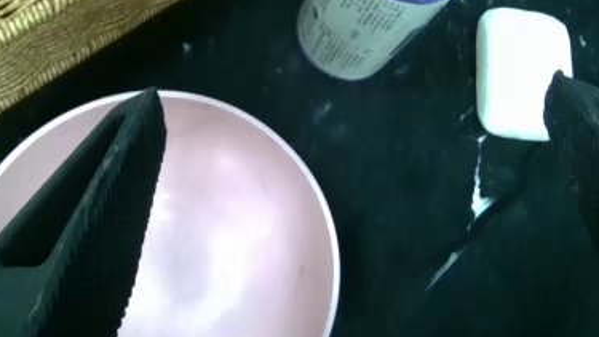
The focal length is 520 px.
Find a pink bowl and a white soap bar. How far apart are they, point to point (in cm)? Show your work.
Pink bowl: at (232, 309), depth ≈ 26.8 cm
White soap bar: at (523, 43), depth ≈ 33.5 cm
Gap across the image ≈ 23.2 cm
Depth gap = 33.5 − 26.8 = 6.7 cm
Distance = √(gap across the image² + depth gap²) = √(23.2² + 6.7²) = 24.1 cm
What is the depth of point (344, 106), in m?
0.32
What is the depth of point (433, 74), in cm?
33.8
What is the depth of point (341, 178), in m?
0.30
